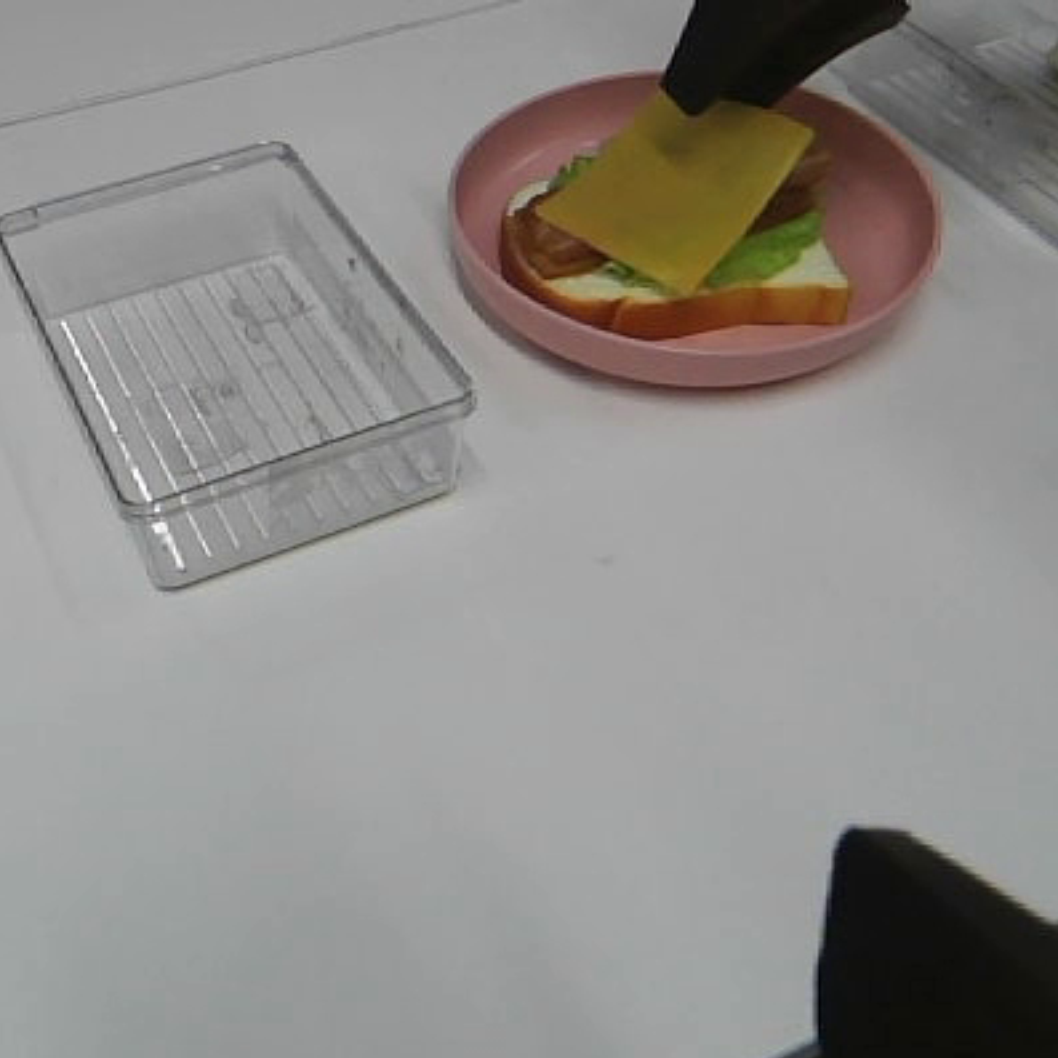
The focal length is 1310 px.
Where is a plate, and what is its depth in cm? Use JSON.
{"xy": [886, 206], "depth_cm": 57.8}
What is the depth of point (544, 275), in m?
0.551
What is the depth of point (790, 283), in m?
0.538
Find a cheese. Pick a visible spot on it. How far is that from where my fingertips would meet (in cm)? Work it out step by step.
Where the fingertips would meet: at (372, 927), depth ≈ 12.1 cm
Cheese: at (678, 185), depth ≈ 53.9 cm
Forward = object depth − fingertip depth = 53.9 − 12.1 = 41.8 cm
Right of the fingertips ≈ 12.4 cm
Down from the fingertips ≈ -19.3 cm
Distance = √(forward² + right² + down²) = √(41.8² + 12.4² + (-19.3)²) = 47.7 cm
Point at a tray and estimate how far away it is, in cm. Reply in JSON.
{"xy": [267, 401], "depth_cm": 53.7}
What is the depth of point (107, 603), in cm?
46.9
